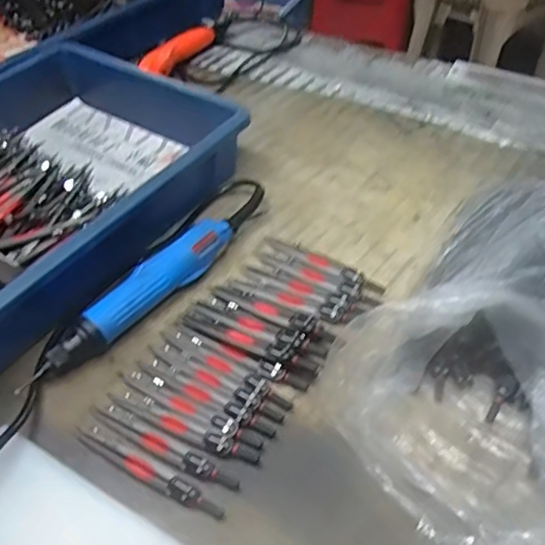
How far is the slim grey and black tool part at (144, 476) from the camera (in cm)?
40.2
